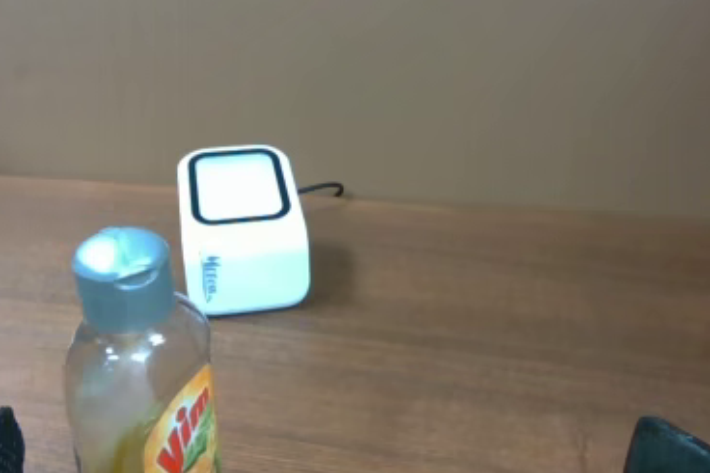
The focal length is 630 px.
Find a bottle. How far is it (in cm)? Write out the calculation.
Position in the image: (139, 381)
Edges: (66, 408), (213, 391)
Size in pixels = √((213 - 66)² + (408 - 391)²) = 148 px
Actual size ≈ 5.0 cm
Distance from the camera = focal length · actual size / size in pixels = 630 · 5.0 / 148 = 21.3 cm
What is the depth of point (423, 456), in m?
0.334
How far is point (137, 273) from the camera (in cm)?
19.7
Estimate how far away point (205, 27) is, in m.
0.597
